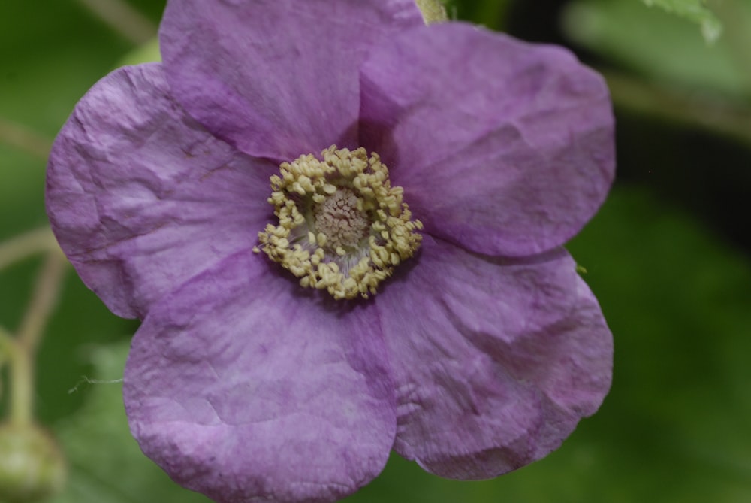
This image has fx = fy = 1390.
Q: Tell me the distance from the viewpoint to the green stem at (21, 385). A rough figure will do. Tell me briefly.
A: Approximately 13 centimeters.
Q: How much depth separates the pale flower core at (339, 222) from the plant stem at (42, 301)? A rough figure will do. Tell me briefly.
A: 2 centimeters behind.
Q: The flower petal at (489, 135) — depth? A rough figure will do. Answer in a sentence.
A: I'd say 10 centimeters.
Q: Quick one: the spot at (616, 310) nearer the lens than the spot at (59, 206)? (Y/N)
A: N
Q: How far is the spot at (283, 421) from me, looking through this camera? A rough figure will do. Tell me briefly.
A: About 11 centimeters.
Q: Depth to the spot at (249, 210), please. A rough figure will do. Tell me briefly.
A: 11 centimeters, roughly.
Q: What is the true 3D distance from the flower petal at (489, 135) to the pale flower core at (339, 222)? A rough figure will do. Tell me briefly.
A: Estimated: 2 centimeters.
